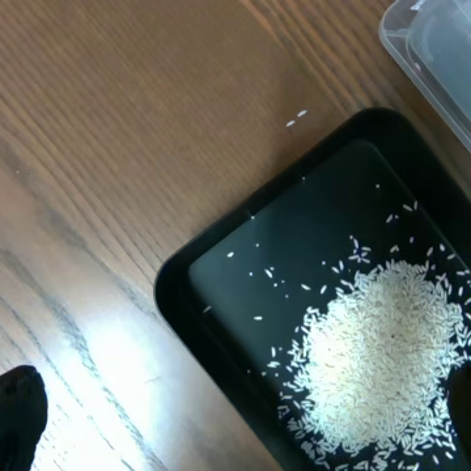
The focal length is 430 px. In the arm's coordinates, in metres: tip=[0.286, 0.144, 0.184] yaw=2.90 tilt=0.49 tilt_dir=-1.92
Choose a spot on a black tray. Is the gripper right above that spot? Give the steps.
Black tray: at (369, 170)
Where the gripper would land: (224, 296)
Error right in the image: about 0.097 m
Error up in the image: about 0.087 m
Image right, in the arm's axes = (cos(yaw), sin(yaw)) = (cos(2.90), sin(2.90)) = (-0.971, 0.239)
Image up, in the arm's axes = (-sin(yaw), cos(yaw)) = (-0.239, -0.971)
Move = error right * image right + error up * image up = 0.097 * (-0.971, 0.239) + 0.087 * (-0.239, -0.971) = (-0.115, -0.061) m
New position = tip + move = (0.286, 0.144) + (-0.115, -0.061) = (0.171, 0.083) m
Length of the move = sqrt((-0.115)^2 + (-0.061)^2) = 0.130 m
Lined up (within 0.02 m)? 0.130 >= 0.02, so no
